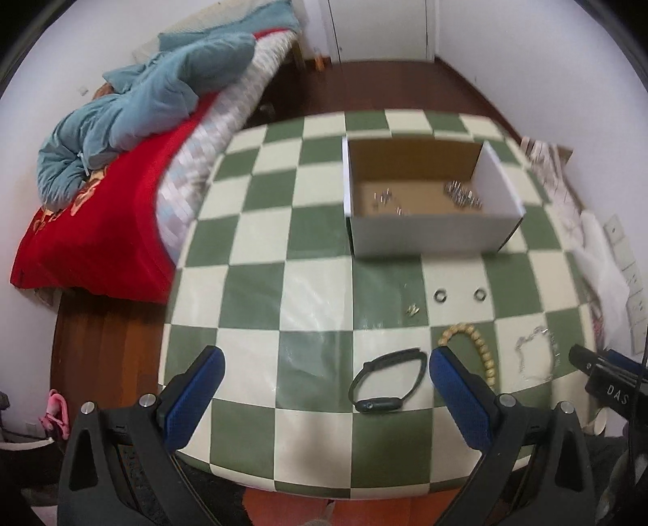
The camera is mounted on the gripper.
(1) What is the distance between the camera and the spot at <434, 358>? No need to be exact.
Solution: about 10 cm
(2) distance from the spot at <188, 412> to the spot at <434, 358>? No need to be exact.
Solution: about 10 cm
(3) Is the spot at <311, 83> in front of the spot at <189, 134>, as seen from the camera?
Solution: no
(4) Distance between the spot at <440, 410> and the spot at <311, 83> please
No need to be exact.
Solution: about 203 cm
